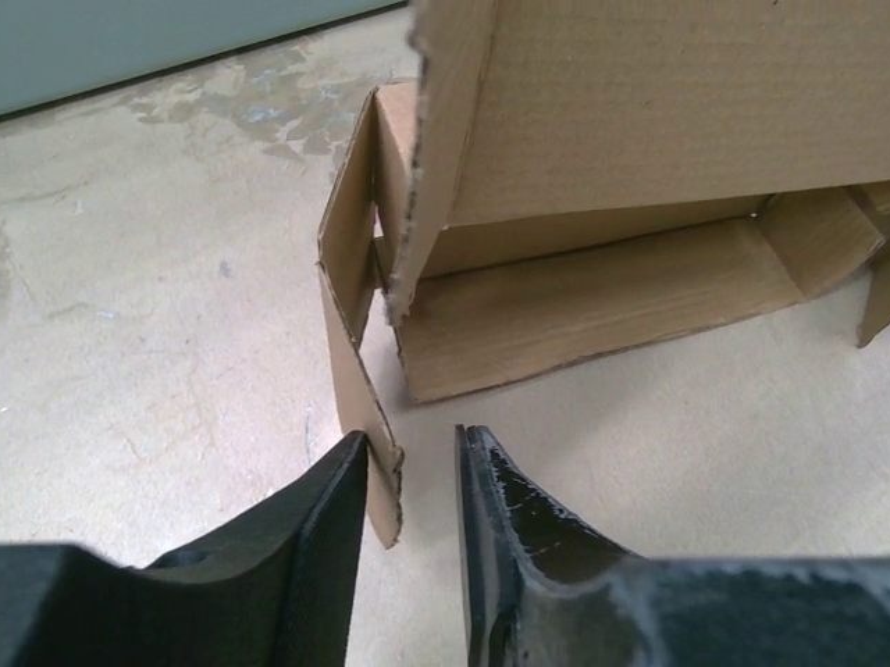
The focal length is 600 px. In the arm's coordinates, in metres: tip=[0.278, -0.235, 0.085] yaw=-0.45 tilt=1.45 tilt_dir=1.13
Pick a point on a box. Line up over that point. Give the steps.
Box: pixel (640, 166)
Going straight down, the gripper lands at: (438, 525)
Offset right in the picture ≈ 0.052 m
Offset up in the picture ≈ 0.041 m
Picture right, in the arm's axes = (cos(yaw), sin(yaw)) = (cos(-0.45), sin(-0.45)) = (0.900, -0.435)
Picture up, in the arm's axes = (-sin(yaw), cos(yaw)) = (0.435, 0.900)
Move = offset right × picture right + offset up × picture up = 0.052 × (0.900, -0.435) + 0.041 × (0.435, 0.900) = (0.065, 0.014) m
Target = tip + move = (0.278, -0.235) + (0.065, 0.014) = (0.343, -0.221) m
Length of the move = √(0.065² + 0.014²) = 0.066 m
Lined up before the move (within 0.02 m)? 0.066 ≥ 0.02, so no
